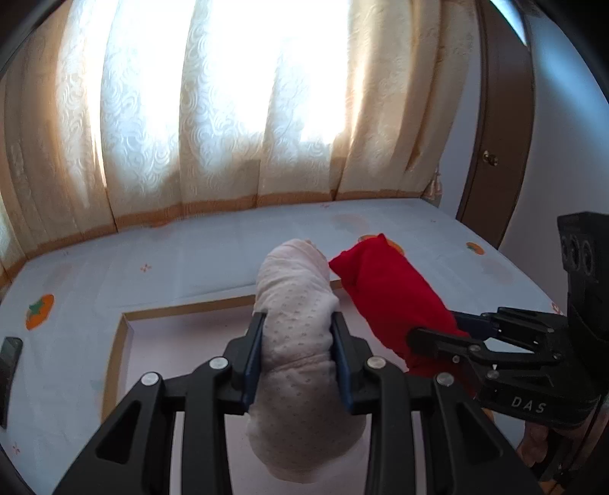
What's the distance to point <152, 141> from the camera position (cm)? 28.2
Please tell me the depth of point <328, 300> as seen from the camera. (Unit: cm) 10.8
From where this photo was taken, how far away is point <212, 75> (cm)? 24.8
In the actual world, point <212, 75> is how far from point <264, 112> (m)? 0.109
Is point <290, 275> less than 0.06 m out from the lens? No
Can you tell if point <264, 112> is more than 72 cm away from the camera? No
